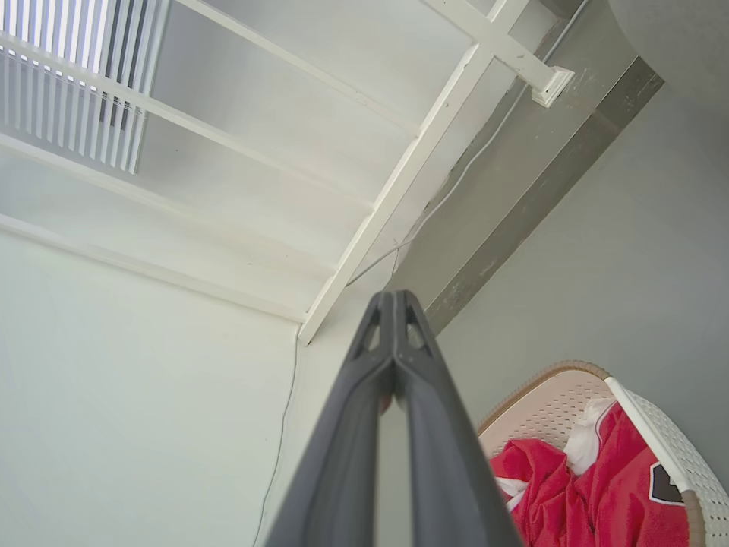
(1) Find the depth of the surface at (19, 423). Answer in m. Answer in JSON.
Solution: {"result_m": 0.816}
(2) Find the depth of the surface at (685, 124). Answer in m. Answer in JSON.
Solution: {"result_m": 0.512}
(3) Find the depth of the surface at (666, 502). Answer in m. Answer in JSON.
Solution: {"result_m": 0.313}
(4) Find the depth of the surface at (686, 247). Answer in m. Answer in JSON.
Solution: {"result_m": 0.458}
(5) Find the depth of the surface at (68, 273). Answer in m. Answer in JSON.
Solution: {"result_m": 0.885}
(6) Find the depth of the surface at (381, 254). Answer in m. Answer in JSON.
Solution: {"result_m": 1.120}
